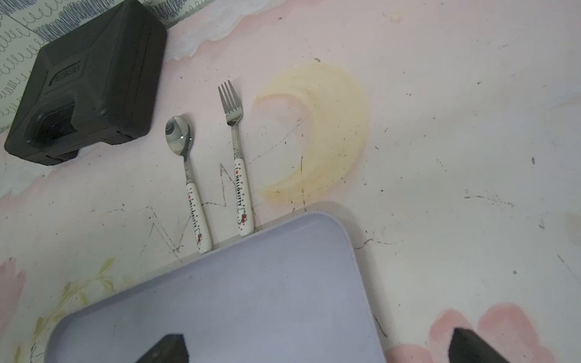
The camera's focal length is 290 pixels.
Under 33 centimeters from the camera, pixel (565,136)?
Yes
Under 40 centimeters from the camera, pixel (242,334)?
Yes
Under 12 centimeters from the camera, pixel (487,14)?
No
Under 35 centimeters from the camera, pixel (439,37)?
Yes
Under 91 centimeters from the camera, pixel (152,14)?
Yes
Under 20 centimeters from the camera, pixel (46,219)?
No
